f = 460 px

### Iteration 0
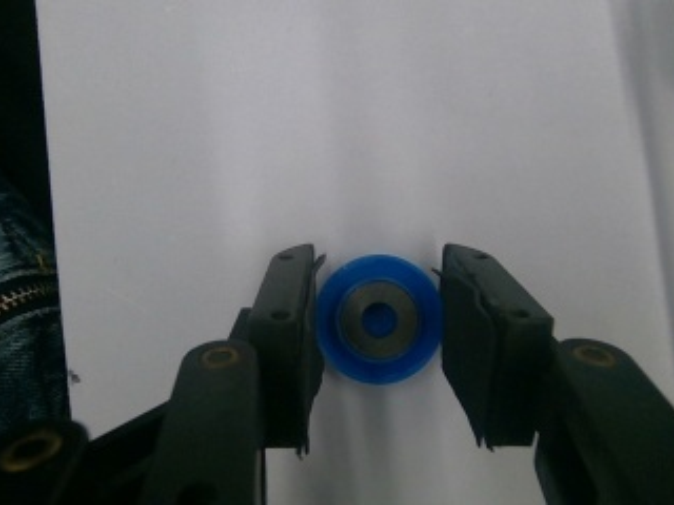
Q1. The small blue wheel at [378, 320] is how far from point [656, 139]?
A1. Approximately 3.2 in


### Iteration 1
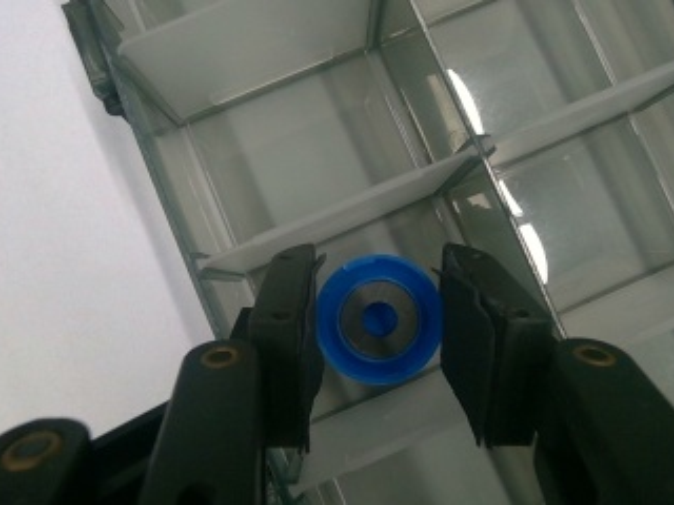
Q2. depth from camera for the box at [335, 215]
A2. Approximately 3.7 in

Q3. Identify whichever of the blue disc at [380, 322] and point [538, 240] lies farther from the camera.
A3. Point [538, 240]

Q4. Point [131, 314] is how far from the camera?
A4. Approximately 5.2 in

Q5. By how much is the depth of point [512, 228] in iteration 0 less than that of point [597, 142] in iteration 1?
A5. 1.0 in

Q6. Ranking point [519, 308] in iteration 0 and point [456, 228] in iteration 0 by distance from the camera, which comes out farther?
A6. Point [456, 228] in iteration 0

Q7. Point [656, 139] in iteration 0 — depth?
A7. Approximately 4.4 in

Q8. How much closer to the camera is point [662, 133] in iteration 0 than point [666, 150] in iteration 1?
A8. 1.0 in

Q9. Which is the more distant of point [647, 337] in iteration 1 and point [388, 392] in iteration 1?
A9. Point [388, 392] in iteration 1

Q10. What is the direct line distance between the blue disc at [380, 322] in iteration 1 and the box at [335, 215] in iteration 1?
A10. Approximately 0.9 in

